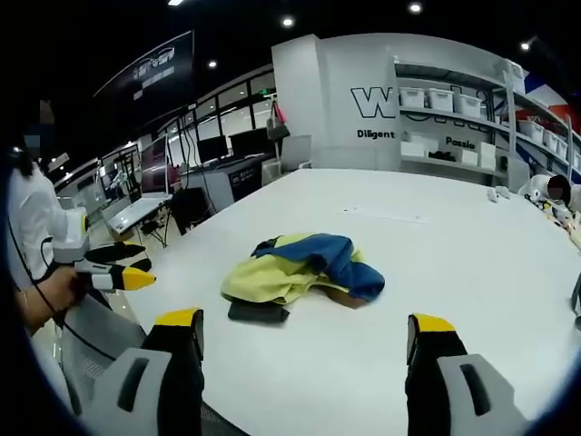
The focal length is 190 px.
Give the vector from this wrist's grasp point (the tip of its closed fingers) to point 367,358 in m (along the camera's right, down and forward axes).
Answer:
(0.074, 0.116, 0.069)

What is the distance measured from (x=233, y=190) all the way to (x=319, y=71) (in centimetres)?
197.2

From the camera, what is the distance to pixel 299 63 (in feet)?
6.37

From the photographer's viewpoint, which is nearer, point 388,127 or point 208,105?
point 388,127

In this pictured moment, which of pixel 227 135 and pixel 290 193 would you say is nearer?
pixel 290 193

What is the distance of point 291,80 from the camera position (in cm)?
212.2

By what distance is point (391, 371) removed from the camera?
170 mm

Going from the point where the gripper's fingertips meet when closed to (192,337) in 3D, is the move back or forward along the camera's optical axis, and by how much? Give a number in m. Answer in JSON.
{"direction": "back", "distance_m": 0.056}

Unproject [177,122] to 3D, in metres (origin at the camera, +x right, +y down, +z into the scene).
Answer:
(-3.725, -3.155, 4.199)

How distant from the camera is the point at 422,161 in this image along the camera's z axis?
5.415ft

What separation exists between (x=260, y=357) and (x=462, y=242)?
51.0cm

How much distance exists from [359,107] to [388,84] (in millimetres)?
576

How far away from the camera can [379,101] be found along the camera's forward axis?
6.652ft

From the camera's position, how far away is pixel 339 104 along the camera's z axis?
2.28 metres

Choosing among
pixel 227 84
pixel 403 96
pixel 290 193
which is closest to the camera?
pixel 290 193

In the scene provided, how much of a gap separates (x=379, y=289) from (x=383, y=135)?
102.09 inches

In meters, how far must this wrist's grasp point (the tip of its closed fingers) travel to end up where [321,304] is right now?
0.18

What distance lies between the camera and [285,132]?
245.3 centimetres

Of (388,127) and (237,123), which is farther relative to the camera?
(237,123)

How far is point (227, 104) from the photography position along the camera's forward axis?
11.244 ft

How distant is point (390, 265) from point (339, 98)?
2.69 metres

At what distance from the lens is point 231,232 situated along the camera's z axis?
552 millimetres

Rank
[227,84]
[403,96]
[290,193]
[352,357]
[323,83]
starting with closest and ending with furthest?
[352,357] < [290,193] < [403,96] < [323,83] < [227,84]

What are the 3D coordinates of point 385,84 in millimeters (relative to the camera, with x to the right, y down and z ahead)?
(1124, -1930, 1858)

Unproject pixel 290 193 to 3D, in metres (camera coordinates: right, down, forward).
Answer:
(-0.049, -0.142, 0.802)

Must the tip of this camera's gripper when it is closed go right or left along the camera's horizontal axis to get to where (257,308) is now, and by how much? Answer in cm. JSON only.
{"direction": "left", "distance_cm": 8.5}

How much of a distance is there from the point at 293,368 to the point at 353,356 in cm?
8.0
